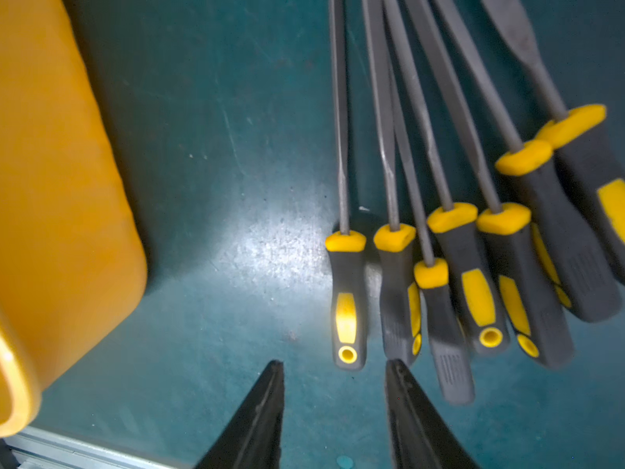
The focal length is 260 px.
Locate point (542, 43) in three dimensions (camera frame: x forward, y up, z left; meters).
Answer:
(0.080, 0.056, -0.073)

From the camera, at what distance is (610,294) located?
0.270 feet

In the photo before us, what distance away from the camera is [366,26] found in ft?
0.28

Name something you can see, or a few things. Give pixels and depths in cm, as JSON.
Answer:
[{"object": "outermost file", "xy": [345, 301], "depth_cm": 11.2}]

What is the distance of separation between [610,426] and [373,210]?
0.15m

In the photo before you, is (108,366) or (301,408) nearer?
(301,408)

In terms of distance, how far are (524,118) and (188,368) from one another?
0.21 meters

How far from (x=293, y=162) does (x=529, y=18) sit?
8.9 centimetres

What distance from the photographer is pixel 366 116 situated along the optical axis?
99 millimetres

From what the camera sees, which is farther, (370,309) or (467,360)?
(370,309)

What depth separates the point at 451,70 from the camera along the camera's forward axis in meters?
0.08

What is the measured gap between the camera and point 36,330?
0.304ft

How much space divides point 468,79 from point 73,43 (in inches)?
6.09

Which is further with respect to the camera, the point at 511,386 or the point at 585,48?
the point at 511,386

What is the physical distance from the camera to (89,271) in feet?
0.36

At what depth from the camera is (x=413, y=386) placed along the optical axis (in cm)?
7.5

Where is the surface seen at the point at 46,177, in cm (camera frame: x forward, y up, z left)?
(9.6, 1.9, 9.4)

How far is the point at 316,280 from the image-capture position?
12.9 cm
